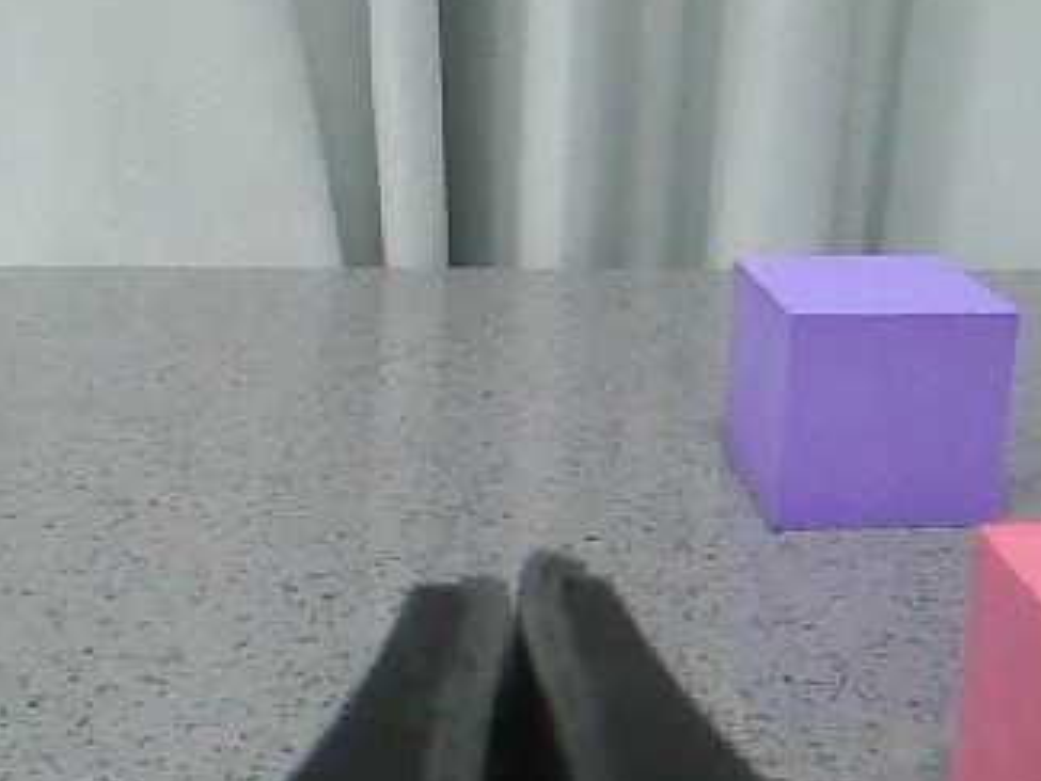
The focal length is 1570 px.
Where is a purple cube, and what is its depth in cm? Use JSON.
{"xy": [869, 360], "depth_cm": 40.4}
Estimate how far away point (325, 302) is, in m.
0.61
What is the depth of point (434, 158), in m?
0.66
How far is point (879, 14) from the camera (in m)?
0.69
